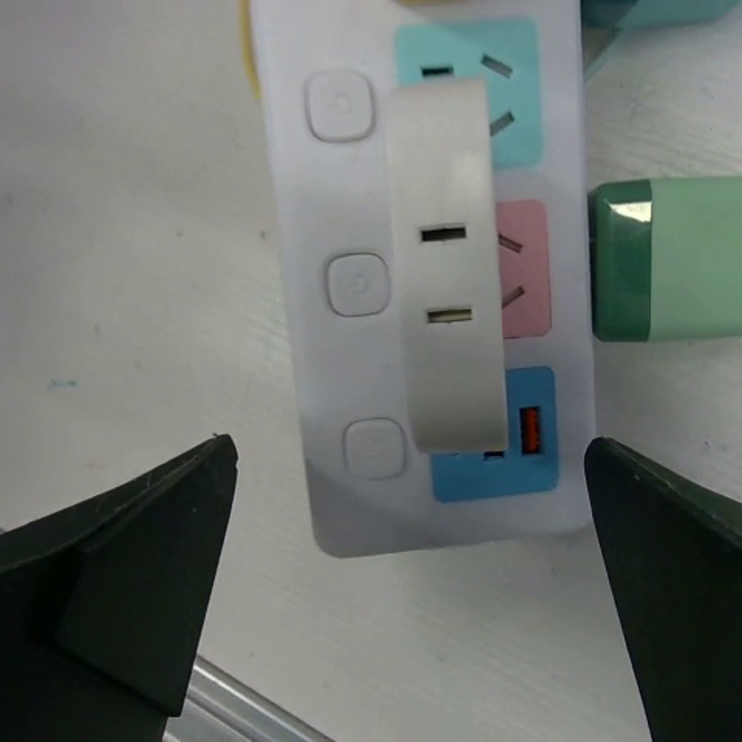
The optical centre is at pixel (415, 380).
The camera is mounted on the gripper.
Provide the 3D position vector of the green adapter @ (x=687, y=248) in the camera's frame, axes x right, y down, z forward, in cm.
(6.7, -3.3, 14.9)
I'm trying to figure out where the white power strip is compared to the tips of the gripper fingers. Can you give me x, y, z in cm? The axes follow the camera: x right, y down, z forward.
(-1.8, -9.3, -0.9)
